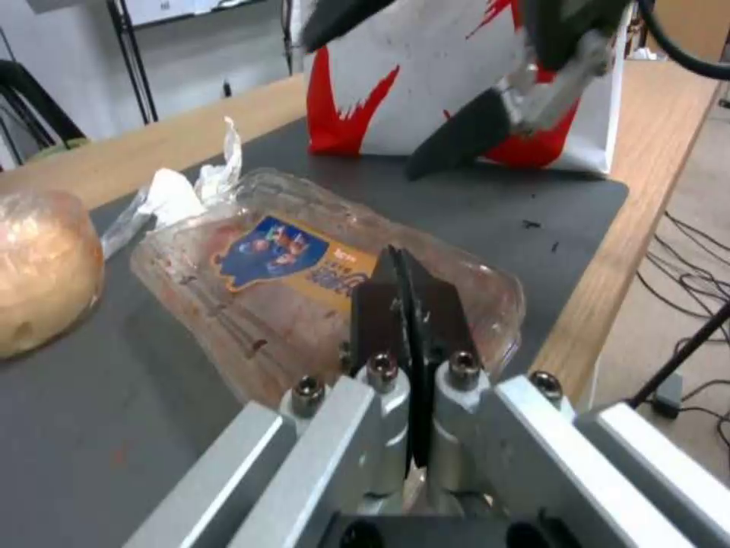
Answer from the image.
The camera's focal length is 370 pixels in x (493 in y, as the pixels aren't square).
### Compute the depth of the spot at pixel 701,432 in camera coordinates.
Approximately 102.0 centimetres

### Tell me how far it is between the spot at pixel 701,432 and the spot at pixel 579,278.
Approximately 119.7 centimetres

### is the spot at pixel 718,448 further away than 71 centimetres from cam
Yes

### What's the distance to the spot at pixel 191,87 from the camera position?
Approximately 282.0 centimetres

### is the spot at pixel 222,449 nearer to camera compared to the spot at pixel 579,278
Yes

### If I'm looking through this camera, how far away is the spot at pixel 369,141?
Approximately 36.2 centimetres

